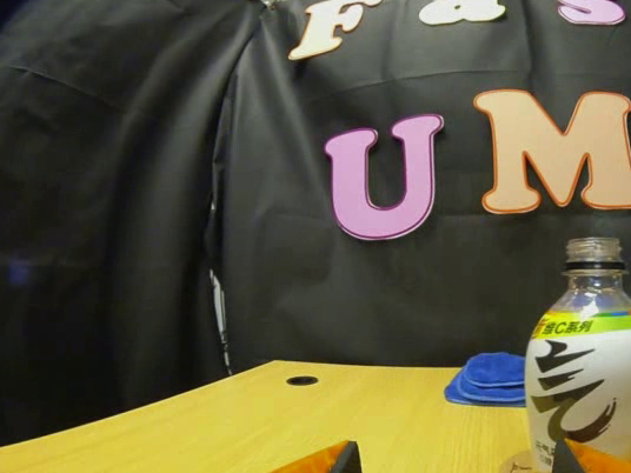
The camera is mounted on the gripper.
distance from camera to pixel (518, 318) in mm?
626
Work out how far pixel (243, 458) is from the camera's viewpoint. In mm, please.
319
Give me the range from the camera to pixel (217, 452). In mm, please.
333
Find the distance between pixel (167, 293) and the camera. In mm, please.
925
